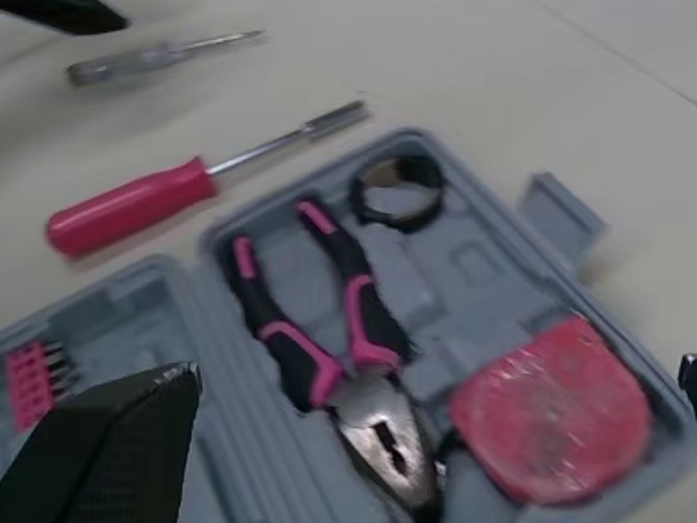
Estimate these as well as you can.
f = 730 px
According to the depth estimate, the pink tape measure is 0.230 m from the camera.
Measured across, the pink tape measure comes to 0.058 m.
